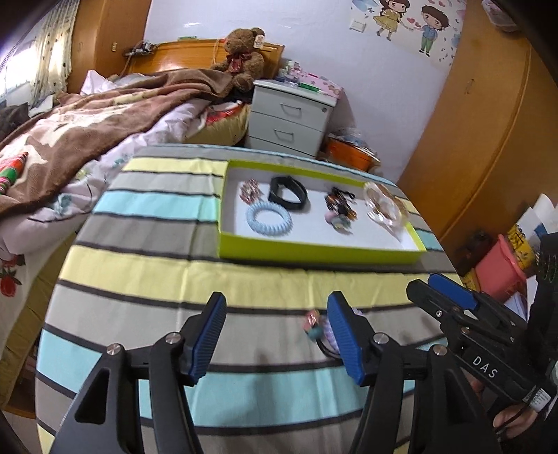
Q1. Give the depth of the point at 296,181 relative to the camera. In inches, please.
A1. 12.0 in

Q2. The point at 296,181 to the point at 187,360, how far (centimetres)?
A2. 27.8 cm

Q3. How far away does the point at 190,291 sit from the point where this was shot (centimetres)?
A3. 17.5 cm

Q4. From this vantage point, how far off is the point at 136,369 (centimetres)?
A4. 6.0 cm

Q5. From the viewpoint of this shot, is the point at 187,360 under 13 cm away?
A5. yes

